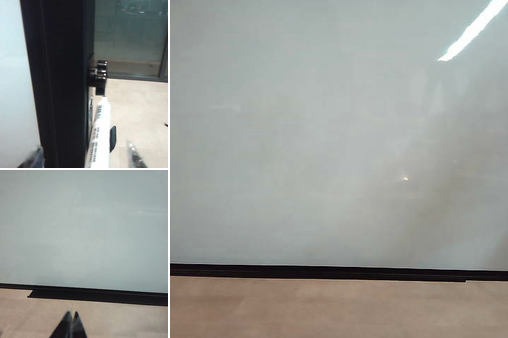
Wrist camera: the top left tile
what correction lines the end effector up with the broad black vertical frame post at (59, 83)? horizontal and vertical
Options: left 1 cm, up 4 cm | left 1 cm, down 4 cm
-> left 1 cm, up 4 cm
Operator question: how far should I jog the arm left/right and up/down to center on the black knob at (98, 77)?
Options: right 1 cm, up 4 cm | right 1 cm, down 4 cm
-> right 1 cm, up 4 cm
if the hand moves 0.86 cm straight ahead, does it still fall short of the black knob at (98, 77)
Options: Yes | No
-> Yes
